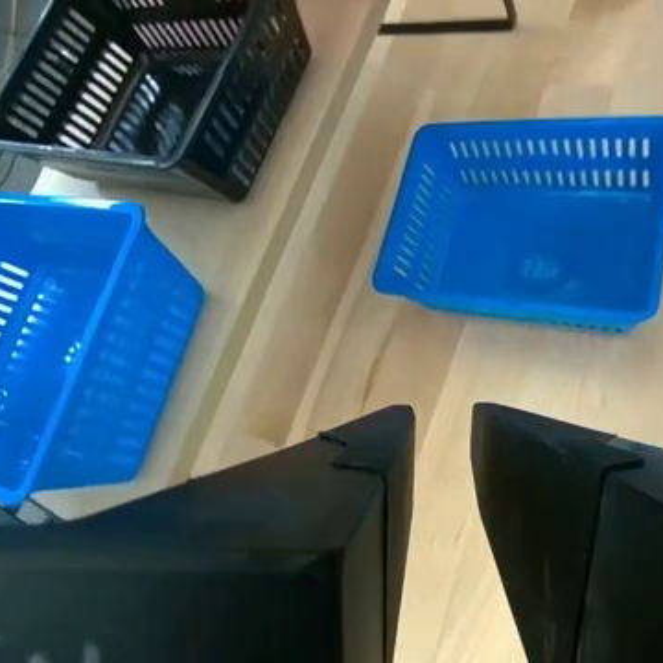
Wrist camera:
1. To shove the black basket seen at (150, 89) toward the middle of the image, which side of it do you press on, right or left?
left
2. Does a rightward nudge carry the black basket seen at (150, 89) away from the centre or toward the centre of the image?
toward the centre
3. After a top-bottom mirror of this image, would the blue basket seen at (6, 378) sit in the left or right half?
left
